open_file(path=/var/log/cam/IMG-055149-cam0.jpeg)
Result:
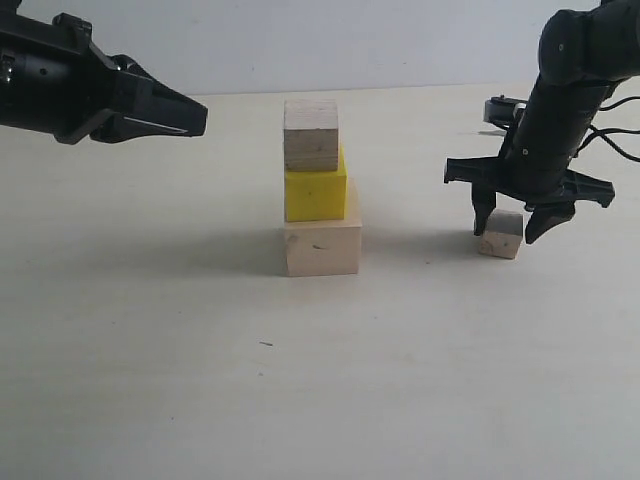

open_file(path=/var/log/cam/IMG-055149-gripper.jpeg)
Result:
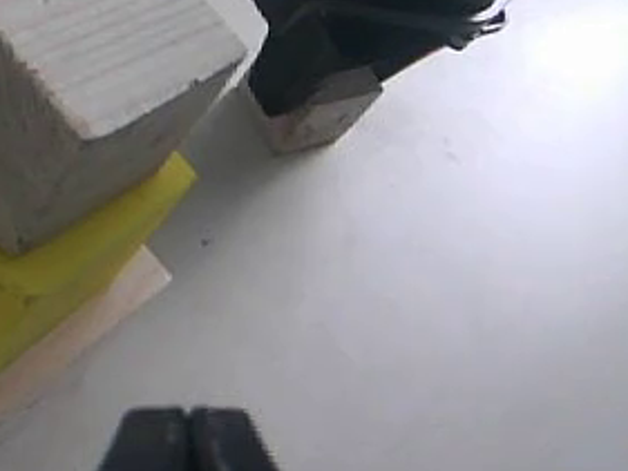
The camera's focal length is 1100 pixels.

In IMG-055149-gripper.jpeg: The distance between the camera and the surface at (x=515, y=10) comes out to 62.1 cm.
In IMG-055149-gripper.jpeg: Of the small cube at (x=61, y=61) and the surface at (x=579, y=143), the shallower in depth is the small cube at (x=61, y=61).
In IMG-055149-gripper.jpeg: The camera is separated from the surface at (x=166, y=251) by 42.8 cm.
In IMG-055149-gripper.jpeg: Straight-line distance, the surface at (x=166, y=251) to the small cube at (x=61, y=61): 22.5 cm.
